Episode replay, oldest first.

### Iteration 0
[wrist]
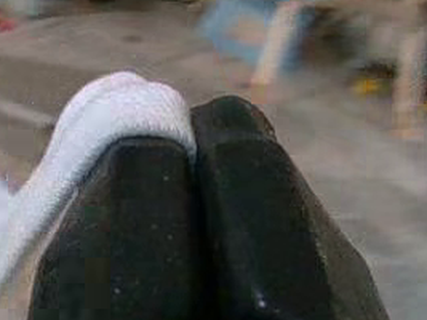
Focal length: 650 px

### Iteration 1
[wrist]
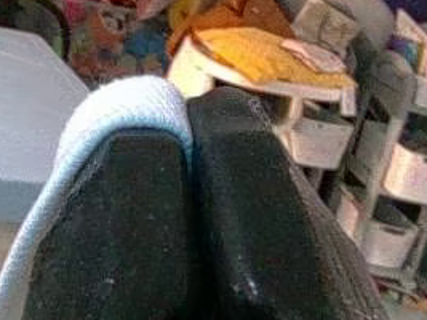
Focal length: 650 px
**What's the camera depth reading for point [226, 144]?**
around 7.7 cm

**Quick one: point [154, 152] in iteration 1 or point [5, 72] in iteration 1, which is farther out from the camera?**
point [5, 72] in iteration 1

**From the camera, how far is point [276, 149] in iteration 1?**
around 7.8 cm

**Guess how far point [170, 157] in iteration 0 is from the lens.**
around 7.4 cm

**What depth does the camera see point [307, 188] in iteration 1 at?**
around 7.6 cm

